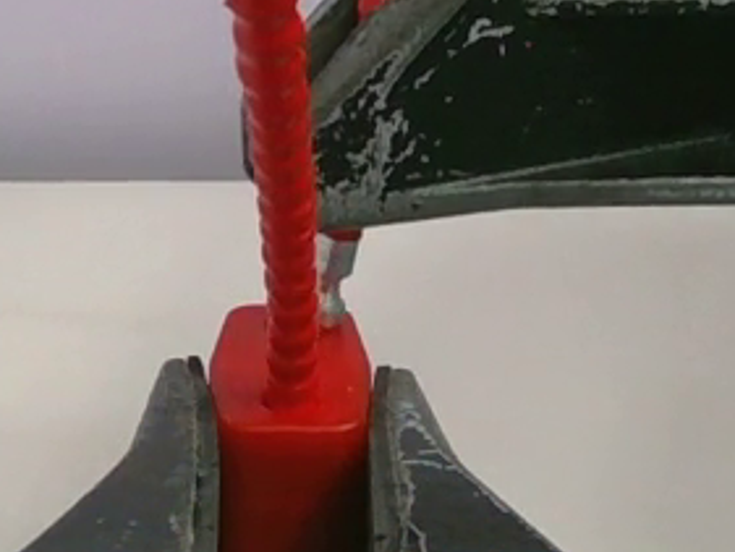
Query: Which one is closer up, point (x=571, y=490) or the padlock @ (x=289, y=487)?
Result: The padlock @ (x=289, y=487).
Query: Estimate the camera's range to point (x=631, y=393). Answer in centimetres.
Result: 51.2 centimetres.
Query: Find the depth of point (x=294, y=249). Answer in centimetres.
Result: 10.6 centimetres.
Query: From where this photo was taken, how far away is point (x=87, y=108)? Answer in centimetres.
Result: 74.4 centimetres.
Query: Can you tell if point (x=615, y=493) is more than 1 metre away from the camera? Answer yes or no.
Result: No.
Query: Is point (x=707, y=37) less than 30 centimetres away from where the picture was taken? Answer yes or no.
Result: Yes.
